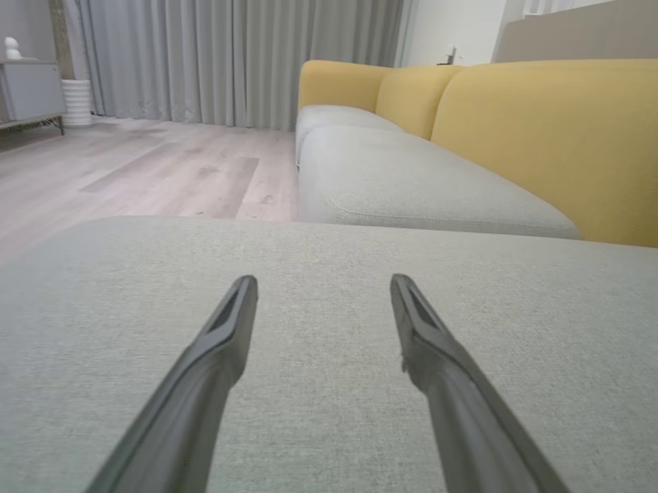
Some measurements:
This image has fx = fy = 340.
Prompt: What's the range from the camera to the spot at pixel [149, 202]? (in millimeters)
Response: 1433 millimeters

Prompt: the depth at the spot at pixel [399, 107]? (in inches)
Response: 80.5 inches

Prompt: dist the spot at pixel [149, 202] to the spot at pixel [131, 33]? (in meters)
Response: 2.672 meters

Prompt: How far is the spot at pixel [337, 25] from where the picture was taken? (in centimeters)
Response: 322.3 centimeters

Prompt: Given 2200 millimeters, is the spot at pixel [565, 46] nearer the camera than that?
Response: yes

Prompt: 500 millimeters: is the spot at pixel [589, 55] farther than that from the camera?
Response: yes

